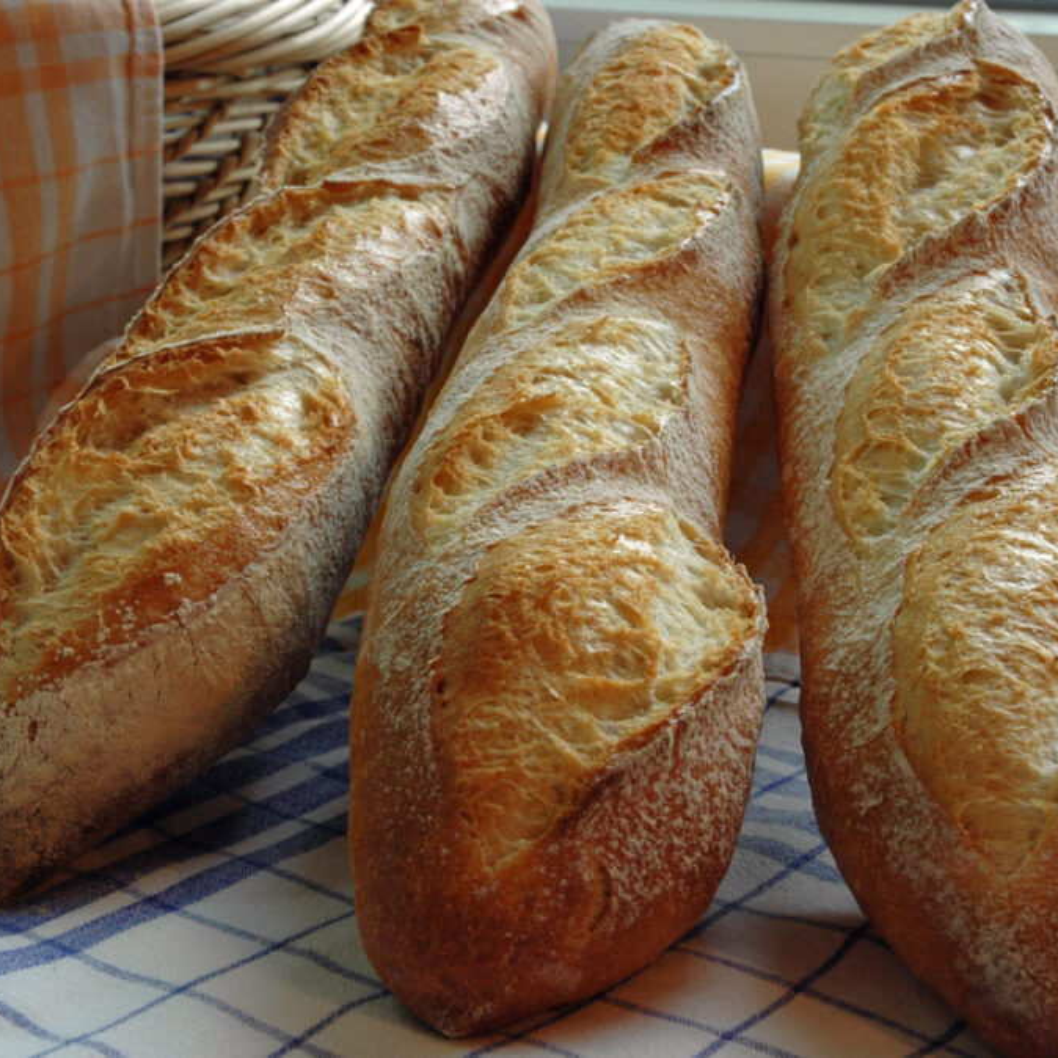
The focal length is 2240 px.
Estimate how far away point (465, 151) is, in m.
0.70
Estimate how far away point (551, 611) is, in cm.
51.2
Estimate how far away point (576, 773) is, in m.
0.49
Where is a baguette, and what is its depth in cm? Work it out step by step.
Position in the image: (575, 569)
Endpoints: (485, 1027), (671, 29)
Size in the image = √((671 − 485)² + (1027 − 29)²) = 1015 px
True size ≈ 24.0 cm
Depth = focal length × true size / size in the image = 2240 × 24.0 / 1015 = 53.0 cm
